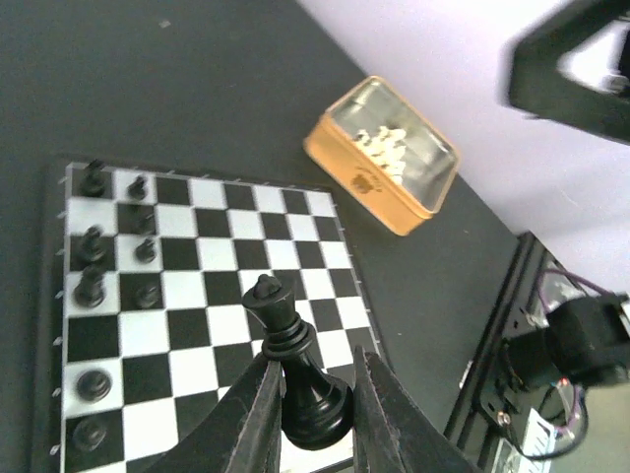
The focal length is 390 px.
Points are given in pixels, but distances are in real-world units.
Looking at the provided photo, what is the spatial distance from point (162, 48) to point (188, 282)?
303 millimetres

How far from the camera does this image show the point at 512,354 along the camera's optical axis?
0.47 meters

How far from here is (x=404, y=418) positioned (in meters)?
0.06

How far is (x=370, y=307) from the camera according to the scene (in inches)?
15.57

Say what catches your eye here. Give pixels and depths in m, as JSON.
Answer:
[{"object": "black queen", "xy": [295, 367], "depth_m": 0.080}, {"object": "orange tin", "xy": [394, 158], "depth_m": 0.563}]

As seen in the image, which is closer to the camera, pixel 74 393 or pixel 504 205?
pixel 74 393

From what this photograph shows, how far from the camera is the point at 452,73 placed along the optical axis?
2.136 feet

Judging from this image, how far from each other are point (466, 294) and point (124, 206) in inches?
16.55

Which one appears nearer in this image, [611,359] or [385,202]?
[611,359]

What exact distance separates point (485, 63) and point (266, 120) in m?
0.39

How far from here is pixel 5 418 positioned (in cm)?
22.6

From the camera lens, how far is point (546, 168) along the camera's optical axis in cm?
64.2

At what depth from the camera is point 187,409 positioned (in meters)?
0.26

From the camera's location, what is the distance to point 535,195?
2.203 feet

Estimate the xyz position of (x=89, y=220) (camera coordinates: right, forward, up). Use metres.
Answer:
(-0.173, 0.291, 0.014)

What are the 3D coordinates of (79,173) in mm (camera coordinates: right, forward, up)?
(-189, 305, 52)

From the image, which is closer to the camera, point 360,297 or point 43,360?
point 43,360

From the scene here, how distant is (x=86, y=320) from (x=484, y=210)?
1.985 ft
